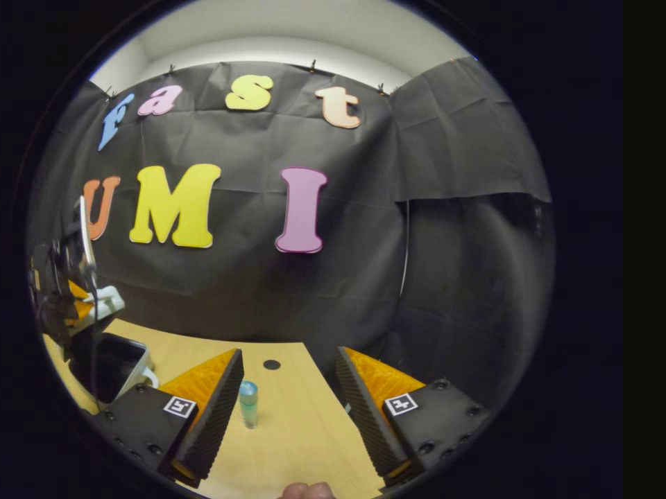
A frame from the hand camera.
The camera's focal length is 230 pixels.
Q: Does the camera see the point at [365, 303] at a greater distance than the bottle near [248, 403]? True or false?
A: True
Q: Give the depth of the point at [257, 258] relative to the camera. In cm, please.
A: About 72.2 cm.
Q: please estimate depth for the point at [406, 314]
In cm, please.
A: I'd estimate 89.3 cm.
